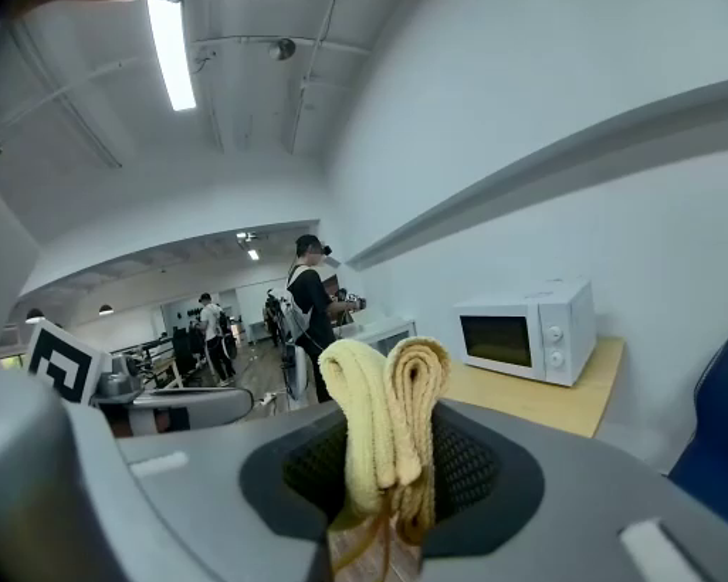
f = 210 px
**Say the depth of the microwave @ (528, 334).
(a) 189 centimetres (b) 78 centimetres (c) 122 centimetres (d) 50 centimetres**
(d)

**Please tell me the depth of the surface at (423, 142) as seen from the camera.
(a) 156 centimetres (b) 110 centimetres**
(b)

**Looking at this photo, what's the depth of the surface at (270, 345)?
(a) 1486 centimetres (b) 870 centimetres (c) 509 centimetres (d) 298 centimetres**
(c)

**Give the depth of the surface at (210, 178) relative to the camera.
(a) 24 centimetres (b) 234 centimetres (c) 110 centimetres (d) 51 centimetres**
(b)

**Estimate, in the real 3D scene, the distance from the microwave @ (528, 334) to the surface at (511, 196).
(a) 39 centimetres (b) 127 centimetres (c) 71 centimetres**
(c)

